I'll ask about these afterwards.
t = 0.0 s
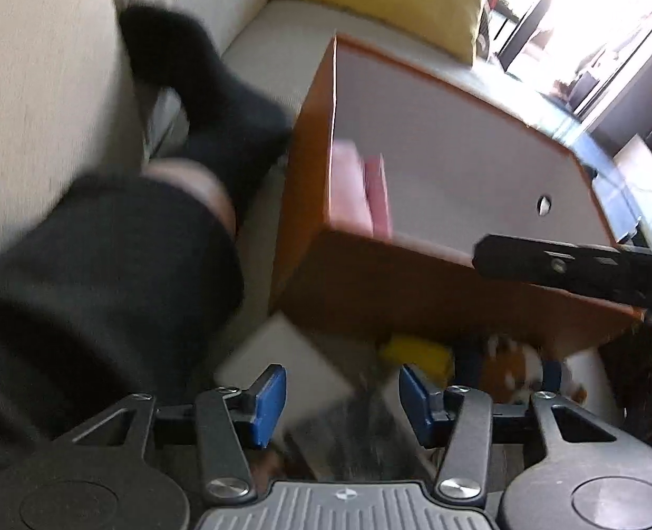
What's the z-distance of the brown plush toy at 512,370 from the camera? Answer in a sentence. From the lens, the brown plush toy at 512,370 is about 25.6 centimetres away.
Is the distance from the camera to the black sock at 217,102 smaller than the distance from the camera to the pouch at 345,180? Nope
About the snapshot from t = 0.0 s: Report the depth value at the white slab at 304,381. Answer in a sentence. From where the picture was taken, the white slab at 304,381 is about 23.5 centimetres away.
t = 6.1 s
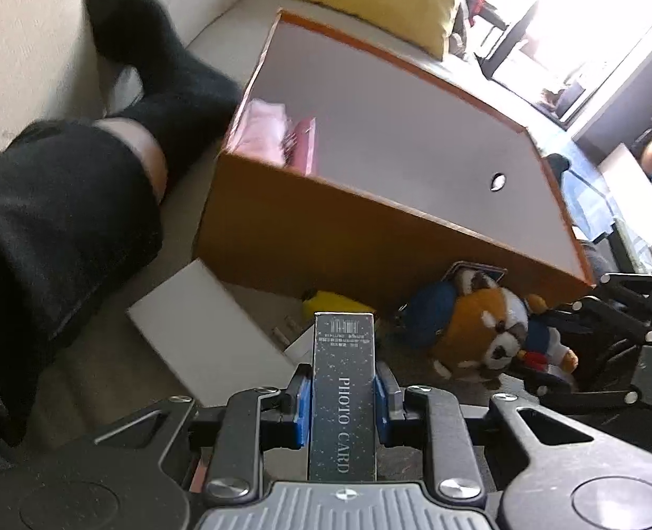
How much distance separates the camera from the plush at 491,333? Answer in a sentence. From the look of it, the plush at 491,333 is 25.7 centimetres from the camera.
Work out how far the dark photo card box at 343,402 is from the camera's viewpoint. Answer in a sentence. Relative to the camera, the dark photo card box at 343,402 sits at a depth of 12.1 centimetres.
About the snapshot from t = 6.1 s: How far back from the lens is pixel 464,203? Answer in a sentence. Pixel 464,203 sits 46.0 centimetres from the camera.
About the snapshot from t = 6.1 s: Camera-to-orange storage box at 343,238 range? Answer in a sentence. Measured from the camera, the orange storage box at 343,238 is 23.8 centimetres away.
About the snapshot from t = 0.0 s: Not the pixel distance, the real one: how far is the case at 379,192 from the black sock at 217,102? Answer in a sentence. The segment joining the case at 379,192 and the black sock at 217,102 has a length of 16.1 centimetres.
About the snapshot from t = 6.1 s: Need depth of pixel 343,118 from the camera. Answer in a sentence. The distance from the camera to pixel 343,118 is 41.0 centimetres.
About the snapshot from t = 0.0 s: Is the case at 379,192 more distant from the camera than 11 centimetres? Yep
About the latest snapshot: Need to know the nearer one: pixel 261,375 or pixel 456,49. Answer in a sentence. Looking at pixel 261,375 and pixel 456,49, what sits nearer the lens is pixel 261,375.
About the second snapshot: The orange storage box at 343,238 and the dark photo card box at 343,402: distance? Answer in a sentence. The vector from the orange storage box at 343,238 to the dark photo card box at 343,402 has a length of 13.0 centimetres.
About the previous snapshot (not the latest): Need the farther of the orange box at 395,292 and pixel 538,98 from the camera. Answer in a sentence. When the orange box at 395,292 and pixel 538,98 are compared by camera distance, the farther is pixel 538,98.
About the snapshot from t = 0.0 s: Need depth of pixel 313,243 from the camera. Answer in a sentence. Pixel 313,243 lies at roughly 19.5 centimetres from the camera.
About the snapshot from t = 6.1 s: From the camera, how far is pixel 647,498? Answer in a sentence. The depth of pixel 647,498 is 4.2 centimetres.
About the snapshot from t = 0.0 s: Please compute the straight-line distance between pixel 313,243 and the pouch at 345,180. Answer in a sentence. The pouch at 345,180 lies at a distance from pixel 313,243 of about 6.5 centimetres.
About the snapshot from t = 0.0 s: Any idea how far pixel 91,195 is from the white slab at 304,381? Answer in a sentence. Taking depth into account, pixel 91,195 and the white slab at 304,381 are 16.2 centimetres apart.
